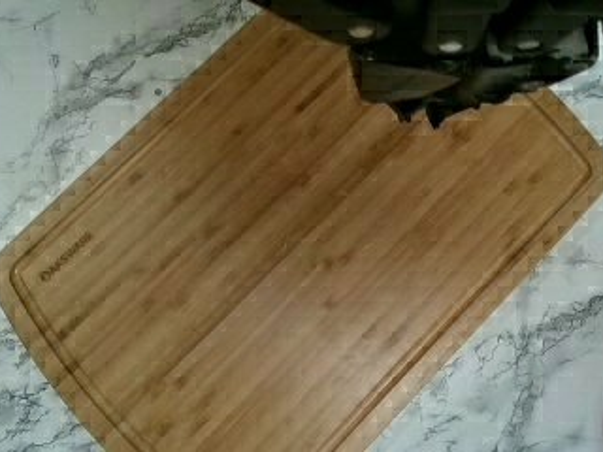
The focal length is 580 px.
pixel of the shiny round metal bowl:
not in this picture
range to the point at (44, 238):
45.4 centimeters
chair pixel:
not in frame
estimated 3D distance, the cutting board at pixel (306, 255) to the point at (300, 373):
8.6 centimeters
